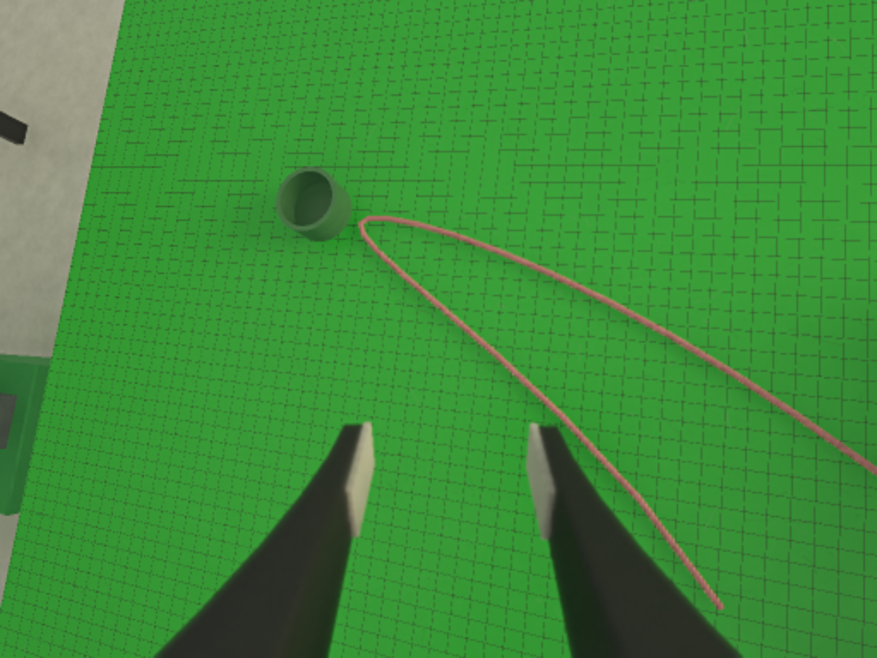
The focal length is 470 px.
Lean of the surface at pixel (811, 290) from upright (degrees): 90 degrees
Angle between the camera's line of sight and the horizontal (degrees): 74 degrees
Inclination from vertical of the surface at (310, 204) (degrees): 90 degrees
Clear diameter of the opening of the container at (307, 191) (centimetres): 3 centimeters
